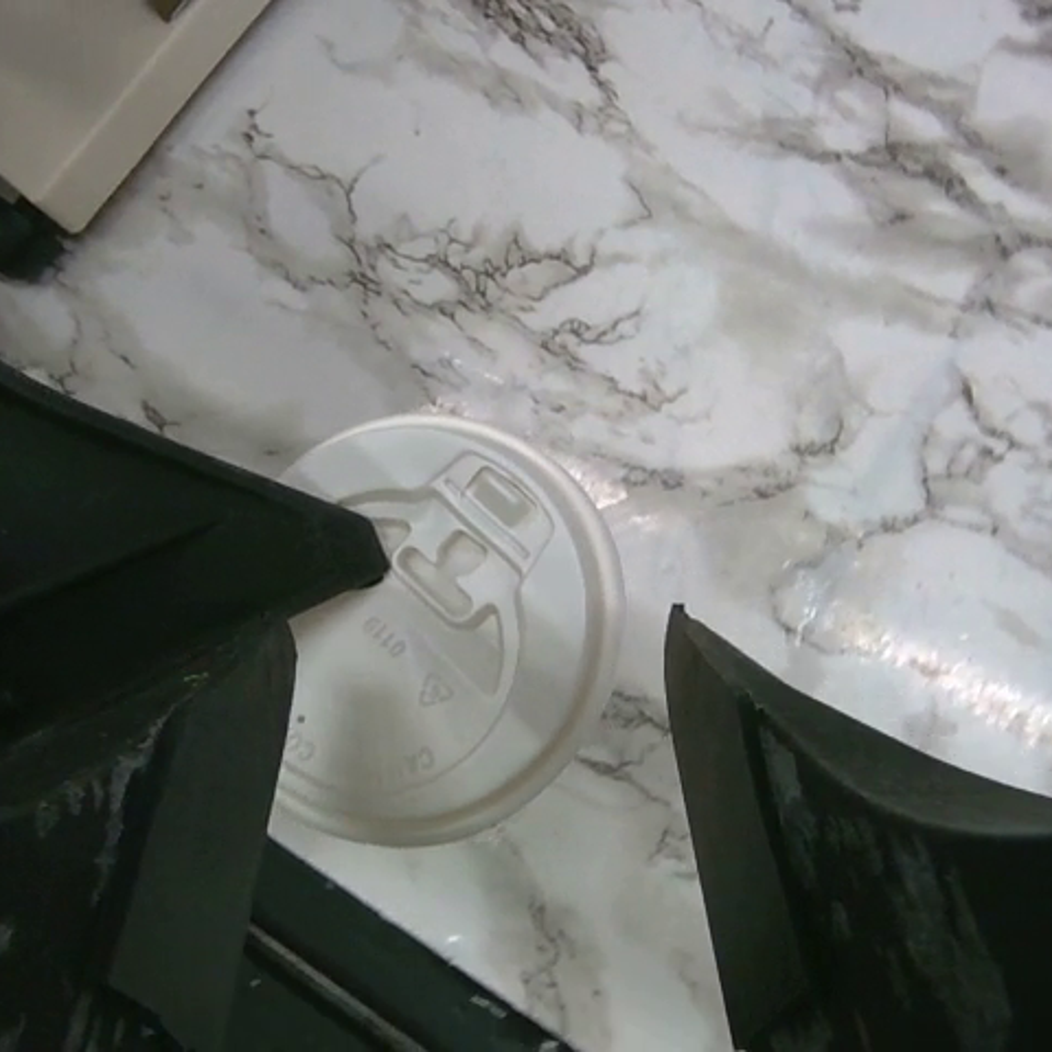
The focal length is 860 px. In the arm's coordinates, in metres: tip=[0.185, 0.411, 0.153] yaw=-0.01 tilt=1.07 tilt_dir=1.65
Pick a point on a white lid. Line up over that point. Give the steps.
White lid: at (454, 680)
Spot straight below the gripper: (494, 650)
Error right in the picture ≈ -0.008 m
Error up in the picture ≈ -0.005 m
Picture right, in the arm's axes = (cos(yaw), sin(yaw)) = (cos(-0.01), sin(-0.01)) = (1.000, -0.010)
Picture up, in the arm's axes = (-sin(yaw), cos(yaw)) = (0.010, 1.000)
Move = error right × picture right + error up × picture up = -0.008 × (1.000, -0.010) + (-0.005) × (0.010, 1.000) = (-0.008, -0.005) m
New position = tip + move = (0.185, 0.411) + (-0.008, -0.005) = (0.177, 0.406) m
Distance to move = √((-0.008)² + (-0.005)²) = 0.009 m
Lined up to begin with (within 0.02 m)? 0.009 < 0.02, so yes
